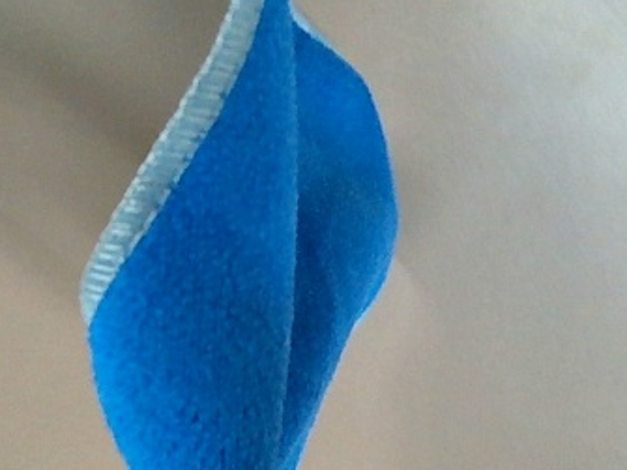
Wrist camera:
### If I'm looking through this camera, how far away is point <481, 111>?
33.6 cm.

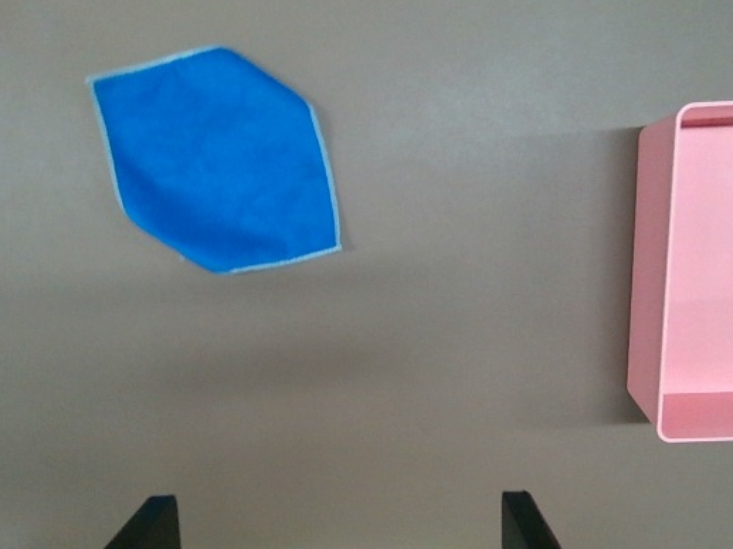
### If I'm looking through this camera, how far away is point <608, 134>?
57.4 cm.

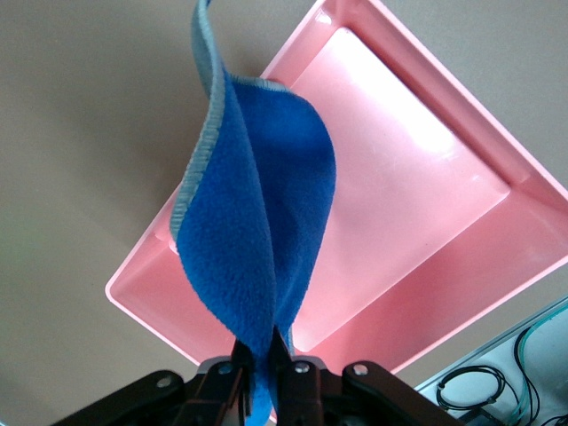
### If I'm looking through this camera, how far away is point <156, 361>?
48.3 cm.

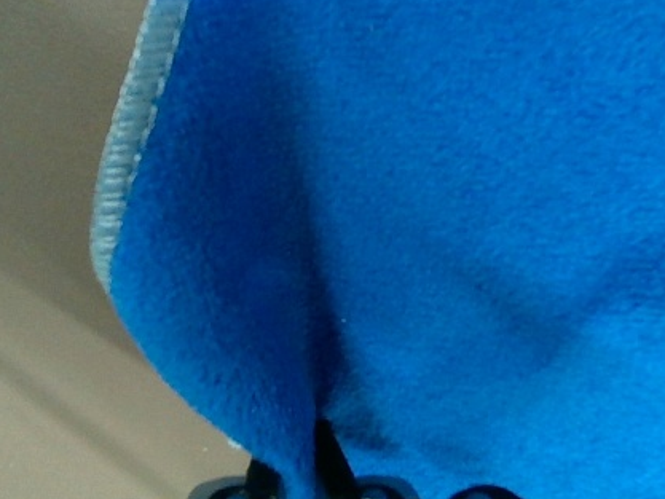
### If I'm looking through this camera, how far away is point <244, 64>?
10.9 cm.

